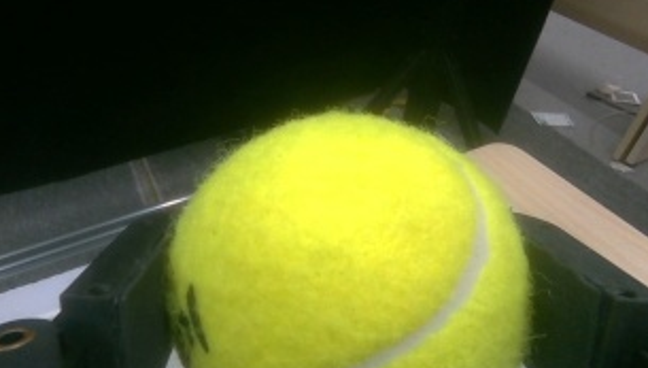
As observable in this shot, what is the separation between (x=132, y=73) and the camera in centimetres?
110.4

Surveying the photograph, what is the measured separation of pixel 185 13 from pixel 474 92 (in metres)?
0.873

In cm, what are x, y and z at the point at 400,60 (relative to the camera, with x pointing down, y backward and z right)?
(-40.0, -154.2, 24.6)

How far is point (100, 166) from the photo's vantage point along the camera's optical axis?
1223 mm

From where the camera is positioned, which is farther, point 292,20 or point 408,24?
point 408,24

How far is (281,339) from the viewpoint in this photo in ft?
0.209

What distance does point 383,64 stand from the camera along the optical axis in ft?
4.966

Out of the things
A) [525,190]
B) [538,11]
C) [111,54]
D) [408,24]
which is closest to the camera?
[525,190]

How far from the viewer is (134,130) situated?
120.5cm

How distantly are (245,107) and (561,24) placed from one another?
72.44 inches

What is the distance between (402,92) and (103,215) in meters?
1.098

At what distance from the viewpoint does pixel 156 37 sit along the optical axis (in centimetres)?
107.6

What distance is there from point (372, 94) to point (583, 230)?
123.5 cm

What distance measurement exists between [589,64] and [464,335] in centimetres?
235.1

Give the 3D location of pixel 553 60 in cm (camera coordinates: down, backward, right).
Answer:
(-53.6, -209.8, 99.8)

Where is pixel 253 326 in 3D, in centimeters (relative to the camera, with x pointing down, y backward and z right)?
(2.0, -6.5, -1.0)

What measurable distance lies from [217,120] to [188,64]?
0.673 ft

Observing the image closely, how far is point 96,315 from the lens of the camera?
0.062m

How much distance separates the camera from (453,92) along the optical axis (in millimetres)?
1380

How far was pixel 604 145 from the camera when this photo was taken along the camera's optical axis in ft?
5.336

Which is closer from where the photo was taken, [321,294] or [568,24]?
[321,294]

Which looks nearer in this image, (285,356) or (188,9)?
(285,356)

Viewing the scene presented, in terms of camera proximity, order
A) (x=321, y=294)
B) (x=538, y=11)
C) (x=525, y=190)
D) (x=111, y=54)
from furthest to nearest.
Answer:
(x=538, y=11)
(x=111, y=54)
(x=525, y=190)
(x=321, y=294)
